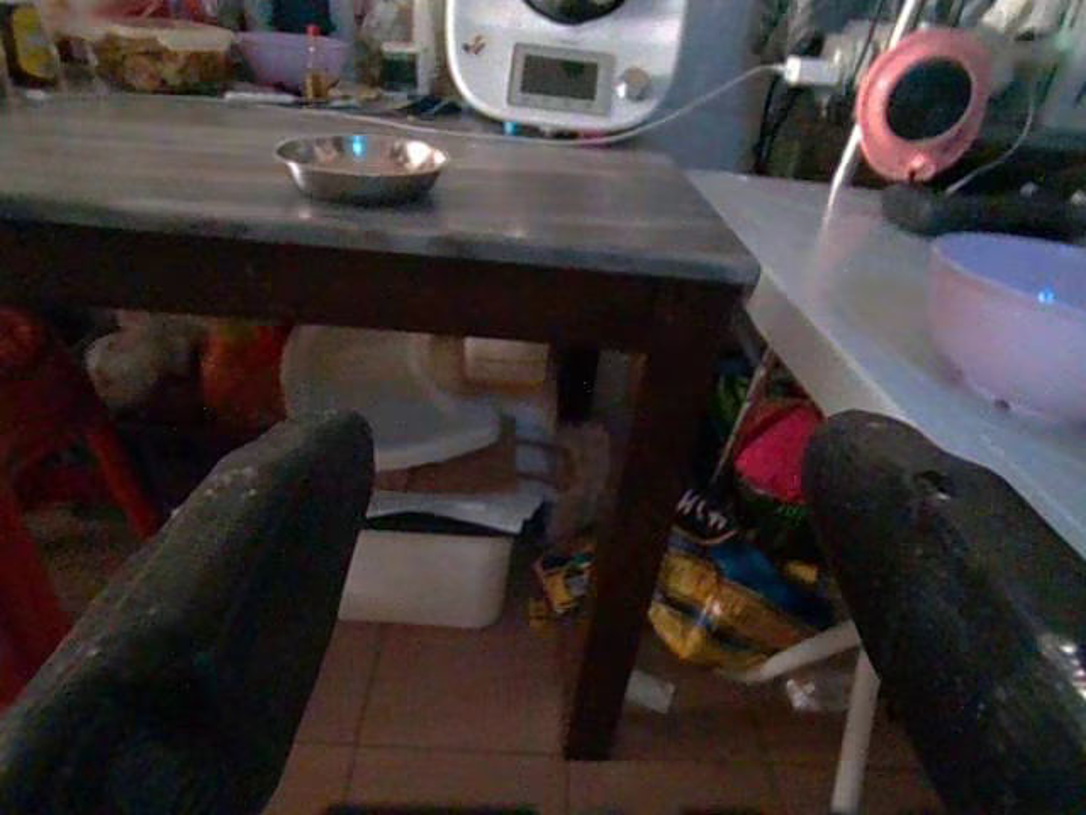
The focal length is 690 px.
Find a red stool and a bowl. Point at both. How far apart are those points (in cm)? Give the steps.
Red stool: at (55, 411), depth ≈ 78.8 cm
Bowl: at (367, 177), depth ≈ 46.3 cm
Gap across the image ≈ 47.8 cm
Depth gap = 78.8 - 46.3 = 32.5 cm
Total distance = √(gap across the image² + depth gap²) = √(47.8² + 32.5²) = 57.8 cm
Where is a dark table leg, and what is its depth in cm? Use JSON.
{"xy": [684, 335], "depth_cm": 49.7}
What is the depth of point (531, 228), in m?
0.483
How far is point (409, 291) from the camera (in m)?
0.469
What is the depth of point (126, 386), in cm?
98.6
